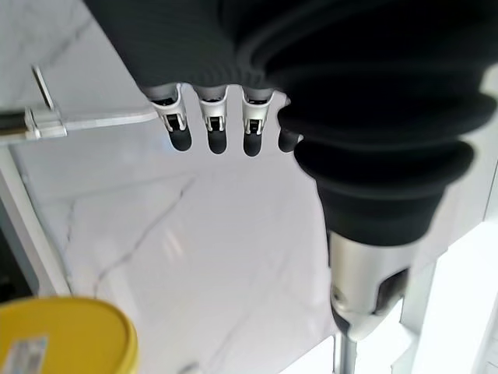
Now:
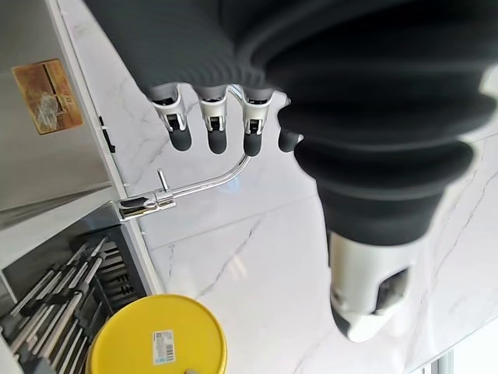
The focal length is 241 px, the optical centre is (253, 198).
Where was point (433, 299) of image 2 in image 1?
hidden
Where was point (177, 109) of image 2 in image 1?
on the gripper
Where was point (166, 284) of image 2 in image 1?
[62, 252]
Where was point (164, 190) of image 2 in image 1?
[47, 106]
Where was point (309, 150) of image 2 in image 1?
on the gripper
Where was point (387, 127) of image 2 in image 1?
on the gripper
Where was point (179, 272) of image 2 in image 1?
[80, 236]
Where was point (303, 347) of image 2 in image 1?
[233, 321]
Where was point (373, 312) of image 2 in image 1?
on the gripper
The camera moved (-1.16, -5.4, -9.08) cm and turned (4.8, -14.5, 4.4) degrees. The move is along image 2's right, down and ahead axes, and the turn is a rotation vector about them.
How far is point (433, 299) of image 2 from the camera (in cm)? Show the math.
Match in image 1: hidden, so can't triangulate
Depth ≈ 96.9 cm
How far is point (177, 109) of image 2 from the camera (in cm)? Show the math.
Match in image 1: it moves with the camera, so can't triangulate
Depth ≈ 13.1 cm
